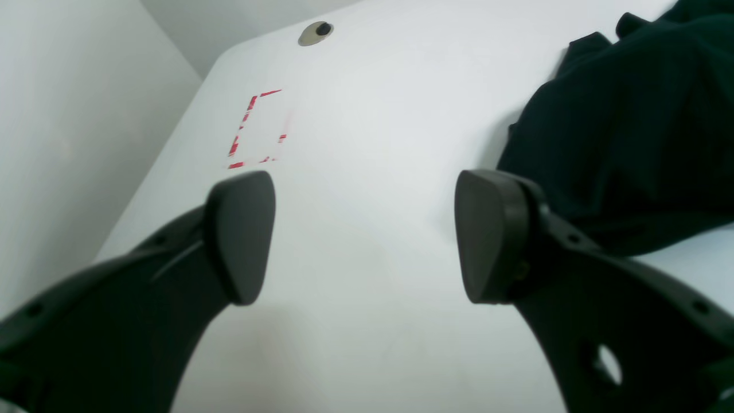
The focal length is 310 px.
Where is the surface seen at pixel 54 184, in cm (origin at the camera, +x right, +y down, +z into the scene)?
(-54.6, -4.3, 52.4)

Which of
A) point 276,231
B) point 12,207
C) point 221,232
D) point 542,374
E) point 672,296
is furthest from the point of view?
point 12,207

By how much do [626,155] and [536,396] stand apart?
0.153 meters

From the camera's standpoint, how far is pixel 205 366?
25.3cm

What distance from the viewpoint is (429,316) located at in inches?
8.38

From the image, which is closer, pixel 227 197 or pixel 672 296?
pixel 672 296

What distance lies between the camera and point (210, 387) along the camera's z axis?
0.789ft

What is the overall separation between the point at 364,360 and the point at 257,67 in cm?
52.3

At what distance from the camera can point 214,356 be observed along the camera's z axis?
255mm

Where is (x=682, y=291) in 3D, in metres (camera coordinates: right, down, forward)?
(0.053, 0.014, 0.053)

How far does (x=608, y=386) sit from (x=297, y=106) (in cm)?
43.5

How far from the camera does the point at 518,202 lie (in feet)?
0.244

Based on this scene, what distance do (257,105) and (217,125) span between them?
67 millimetres

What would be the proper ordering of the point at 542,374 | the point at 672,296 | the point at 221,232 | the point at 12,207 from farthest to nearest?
1. the point at 12,207
2. the point at 542,374
3. the point at 221,232
4. the point at 672,296

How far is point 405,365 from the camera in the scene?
201mm

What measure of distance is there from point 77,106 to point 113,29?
192 millimetres

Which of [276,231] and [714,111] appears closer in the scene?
[714,111]

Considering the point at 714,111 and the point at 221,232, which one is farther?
the point at 714,111

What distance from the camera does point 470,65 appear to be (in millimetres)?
357

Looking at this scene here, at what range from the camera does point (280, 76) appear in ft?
1.638

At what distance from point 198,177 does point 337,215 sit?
0.230m

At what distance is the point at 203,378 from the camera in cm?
24.7

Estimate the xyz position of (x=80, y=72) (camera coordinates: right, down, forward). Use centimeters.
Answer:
(-54.8, -25.7, 57.3)
